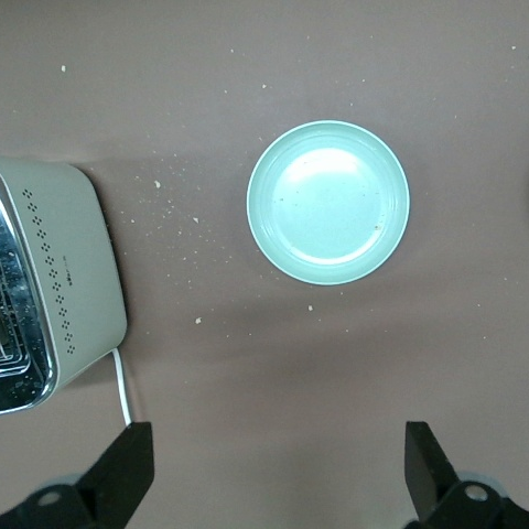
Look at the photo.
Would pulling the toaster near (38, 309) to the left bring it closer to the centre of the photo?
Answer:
no
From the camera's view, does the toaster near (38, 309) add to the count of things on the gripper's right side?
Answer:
no
